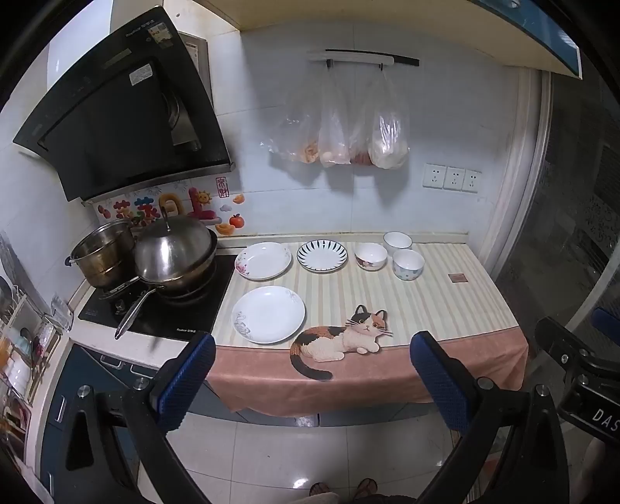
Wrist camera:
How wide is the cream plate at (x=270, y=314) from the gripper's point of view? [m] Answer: 0.211 m
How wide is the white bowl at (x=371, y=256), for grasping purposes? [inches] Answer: 4.3 in
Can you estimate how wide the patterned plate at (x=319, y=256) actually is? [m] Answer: 0.182 m
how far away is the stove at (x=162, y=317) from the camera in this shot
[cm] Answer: 65.2 cm
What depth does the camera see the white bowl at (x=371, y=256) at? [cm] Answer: 81.1 cm
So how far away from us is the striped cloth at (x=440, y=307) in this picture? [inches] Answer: 25.8 in
